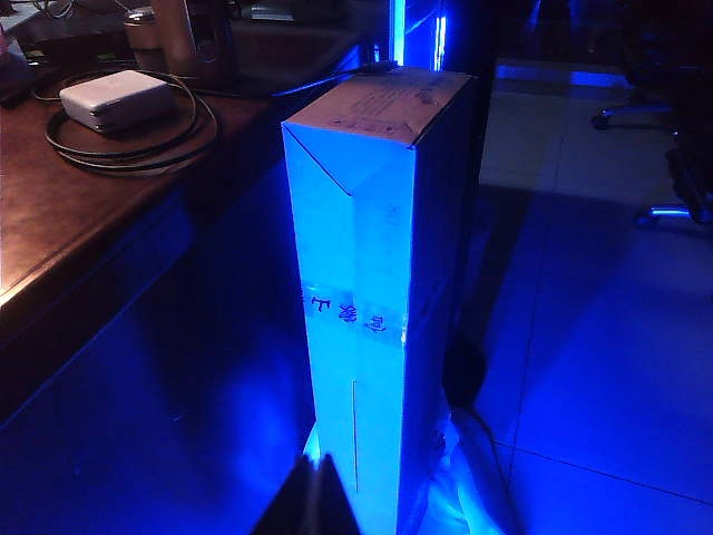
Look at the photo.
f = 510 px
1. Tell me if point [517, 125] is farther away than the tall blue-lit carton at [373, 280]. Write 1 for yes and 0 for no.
1
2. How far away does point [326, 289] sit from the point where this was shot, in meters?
It's 0.480 meters away.
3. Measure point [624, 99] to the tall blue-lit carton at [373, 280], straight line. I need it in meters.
Estimated: 2.601 meters.
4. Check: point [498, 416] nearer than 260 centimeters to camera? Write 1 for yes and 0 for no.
1
